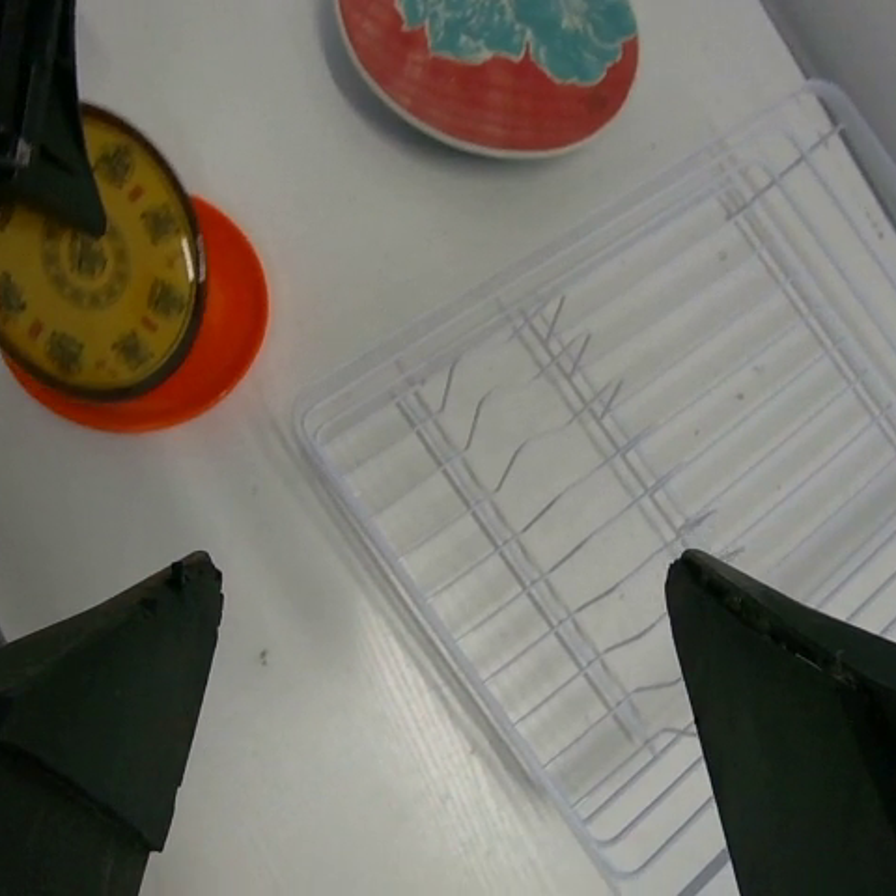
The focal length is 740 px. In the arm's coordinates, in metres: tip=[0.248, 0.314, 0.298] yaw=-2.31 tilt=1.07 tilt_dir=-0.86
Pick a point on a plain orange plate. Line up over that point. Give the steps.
Plain orange plate: pixel (228, 340)
Spot straight below the gripper: (328, 597)
Error right in the picture ≈ -0.065 m
Error up in the picture ≈ 0.152 m
Picture right, in the arm's axes = (cos(yaw), sin(yaw)) = (cos(-2.31), sin(-2.31)) = (-0.674, -0.739)
Picture up, in the arm's axes = (-sin(yaw), cos(yaw)) = (0.739, -0.674)
Move = error right * picture right + error up * picture up = -0.065 * (-0.674, -0.739) + 0.152 * (0.739, -0.674) = (0.156, -0.054) m
Target = tip + move = (0.248, 0.314) + (0.156, -0.054) = (0.404, 0.260) m
Length of the move = sqrt(0.156^2 + (-0.054)^2) = 0.165 m
Lined up before the move (within 0.02 m)? 0.165 >= 0.02, so no
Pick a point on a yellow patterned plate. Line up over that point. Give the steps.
Yellow patterned plate: pixel (96, 316)
Spot straight below the gripper: (328, 597)
Error right in the picture ≈ -0.127 m
Error up in the picture ≈ 0.141 m
Picture right, in the arm's axes = (cos(yaw), sin(yaw)) = (cos(-2.31), sin(-2.31)) = (-0.674, -0.739)
Picture up, in the arm's axes = (-sin(yaw), cos(yaw)) = (0.739, -0.674)
Move = error right * picture right + error up * picture up = -0.127 * (-0.674, -0.739) + 0.141 * (0.739, -0.674) = (0.190, -0.001) m
Target = tip + move = (0.248, 0.314) + (0.190, -0.001) = (0.438, 0.313) m
Length of the move = sqrt(0.190^2 + (-0.001)^2) = 0.190 m
Lined up before the move (within 0.02 m)? 0.190 >= 0.02, so no
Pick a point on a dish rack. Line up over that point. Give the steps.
Dish rack: pixel (738, 372)
Spot straight below the gripper: (328, 597)
Error right in the picture ≈ 0.290 m
Error up in the picture ≈ 0.157 m
Picture right, in the arm's axes = (cos(yaw), sin(yaw)) = (cos(-2.31), sin(-2.31)) = (-0.674, -0.739)
Picture up, in the arm's axes = (-sin(yaw), cos(yaw)) = (0.739, -0.674)
Move = error right * picture right + error up * picture up = 0.290 * (-0.674, -0.739) + 0.157 * (0.739, -0.674) = (-0.079, -0.320) m
Target = tip + move = (0.248, 0.314) + (-0.079, -0.320) = (0.169, -0.006) m
Length of the move = sqrt((-0.079)^2 + (-0.320)^2) = 0.330 m
Lined up before the move (within 0.02 m)? 0.330 >= 0.02, so no
